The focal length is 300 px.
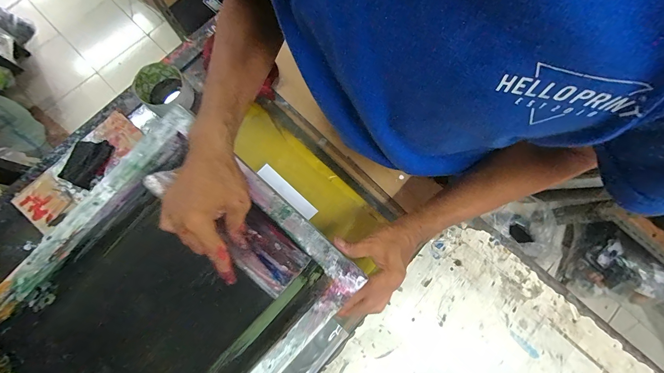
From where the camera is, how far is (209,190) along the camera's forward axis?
0.31 metres

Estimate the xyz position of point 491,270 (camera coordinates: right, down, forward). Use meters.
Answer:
(0.262, 0.139, 0.487)

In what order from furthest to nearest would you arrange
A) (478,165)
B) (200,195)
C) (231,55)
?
(478,165)
(231,55)
(200,195)

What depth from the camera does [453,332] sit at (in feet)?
1.53

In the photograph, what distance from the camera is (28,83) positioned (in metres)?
1.23

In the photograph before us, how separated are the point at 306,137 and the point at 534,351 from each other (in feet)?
1.66

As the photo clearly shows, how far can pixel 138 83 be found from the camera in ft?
1.60

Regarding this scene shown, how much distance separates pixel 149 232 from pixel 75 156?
0.20 metres

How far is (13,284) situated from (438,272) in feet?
2.00

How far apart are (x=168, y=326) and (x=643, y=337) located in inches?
68.07

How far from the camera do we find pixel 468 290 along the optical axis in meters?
0.48

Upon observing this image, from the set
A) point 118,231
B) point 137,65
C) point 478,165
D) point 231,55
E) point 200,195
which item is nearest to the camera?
point 200,195

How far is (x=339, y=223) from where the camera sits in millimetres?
551

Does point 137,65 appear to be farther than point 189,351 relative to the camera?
Yes

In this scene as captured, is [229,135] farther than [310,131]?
No

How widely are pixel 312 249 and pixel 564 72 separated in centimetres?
30.5

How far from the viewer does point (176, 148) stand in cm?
43.9

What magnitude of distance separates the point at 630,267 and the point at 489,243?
1.00 m

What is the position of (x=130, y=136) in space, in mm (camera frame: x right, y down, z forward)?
(-349, -87, 512)

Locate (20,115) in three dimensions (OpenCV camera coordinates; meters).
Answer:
(-1.155, -0.262, 1.098)

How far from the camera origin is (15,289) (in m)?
0.40

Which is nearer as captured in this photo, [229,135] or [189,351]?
[229,135]

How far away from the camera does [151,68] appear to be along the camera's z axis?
49.9 centimetres
